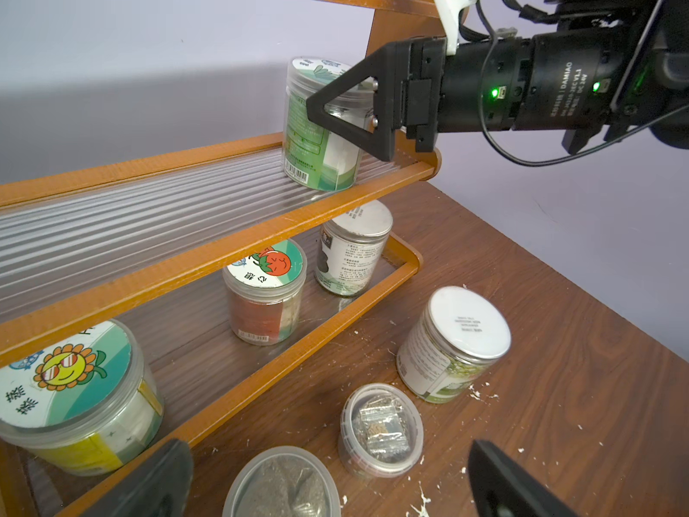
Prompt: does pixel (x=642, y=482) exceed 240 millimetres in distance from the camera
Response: yes

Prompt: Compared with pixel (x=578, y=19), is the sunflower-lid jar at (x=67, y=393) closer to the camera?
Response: yes

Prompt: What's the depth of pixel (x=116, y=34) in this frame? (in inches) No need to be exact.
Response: 13 inches

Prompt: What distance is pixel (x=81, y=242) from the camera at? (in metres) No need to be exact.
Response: 0.18 metres

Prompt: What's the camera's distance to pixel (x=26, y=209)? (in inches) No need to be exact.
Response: 7 inches

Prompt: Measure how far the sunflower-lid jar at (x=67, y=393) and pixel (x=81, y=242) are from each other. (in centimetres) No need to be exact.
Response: 9 centimetres

